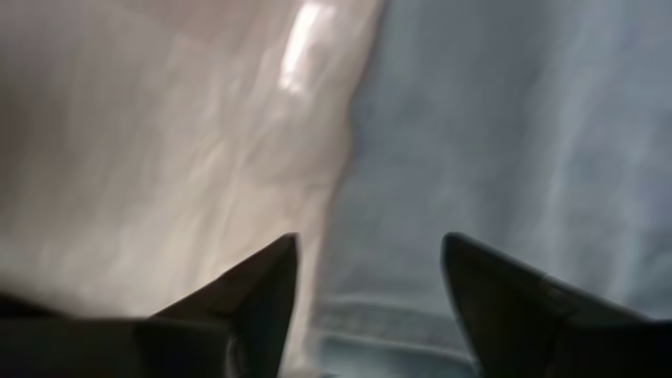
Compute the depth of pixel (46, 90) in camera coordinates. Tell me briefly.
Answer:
From the lens, pixel (46, 90) is about 155 millimeters away.
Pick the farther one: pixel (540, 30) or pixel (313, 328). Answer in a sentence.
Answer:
Out of pixel (540, 30) and pixel (313, 328), the one further from the camera is pixel (313, 328).
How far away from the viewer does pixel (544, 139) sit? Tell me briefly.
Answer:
The camera sees pixel (544, 139) at a depth of 157 millimeters.
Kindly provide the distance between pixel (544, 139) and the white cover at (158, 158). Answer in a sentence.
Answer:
The straight-line distance between pixel (544, 139) and the white cover at (158, 158) is 183 millimeters.
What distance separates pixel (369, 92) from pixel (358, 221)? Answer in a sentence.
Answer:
The actual distance between pixel (369, 92) and pixel (358, 221) is close to 61 millimeters.
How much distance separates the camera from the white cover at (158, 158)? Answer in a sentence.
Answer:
Relative to the camera, the white cover at (158, 158) sits at a depth of 163 millimeters.
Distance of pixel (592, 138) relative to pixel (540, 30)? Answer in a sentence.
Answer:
Taking depth into account, pixel (540, 30) and pixel (592, 138) are 56 millimeters apart.
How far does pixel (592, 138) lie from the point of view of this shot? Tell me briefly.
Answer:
The photo places pixel (592, 138) at a depth of 157 millimeters.
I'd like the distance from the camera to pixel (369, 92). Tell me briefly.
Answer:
The camera sees pixel (369, 92) at a depth of 152 millimeters.
